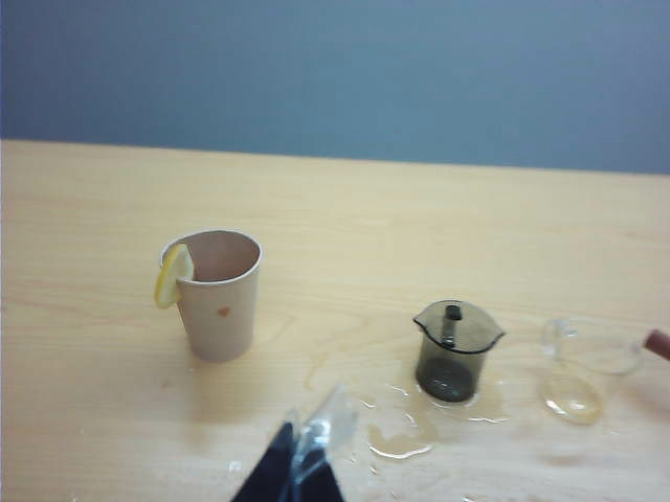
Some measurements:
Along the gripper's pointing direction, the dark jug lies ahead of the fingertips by twenty centimetres.
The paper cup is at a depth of thirty-six centimetres.
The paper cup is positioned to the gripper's left.
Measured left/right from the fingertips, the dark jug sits nine centimetres to the right.
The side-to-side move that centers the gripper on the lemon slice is eleven centimetres to the left.
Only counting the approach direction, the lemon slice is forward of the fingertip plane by twenty-two centimetres.
